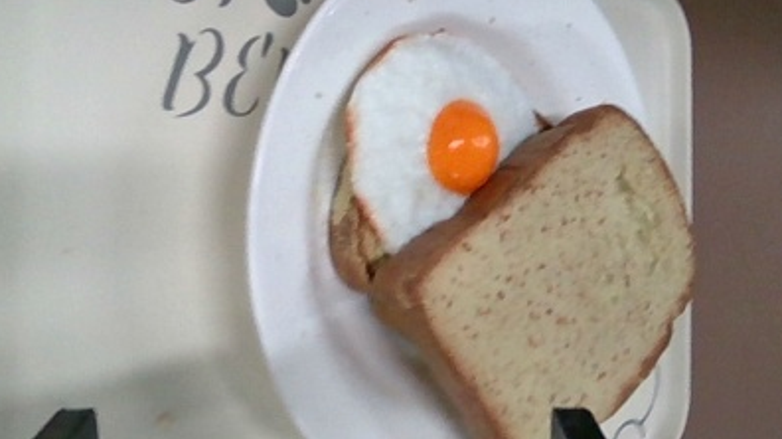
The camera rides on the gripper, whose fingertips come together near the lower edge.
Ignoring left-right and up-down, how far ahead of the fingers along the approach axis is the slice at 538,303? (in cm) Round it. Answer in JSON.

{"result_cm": 13}

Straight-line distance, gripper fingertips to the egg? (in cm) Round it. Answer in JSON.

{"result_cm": 15}

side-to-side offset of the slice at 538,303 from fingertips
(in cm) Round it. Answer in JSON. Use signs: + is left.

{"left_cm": -7}

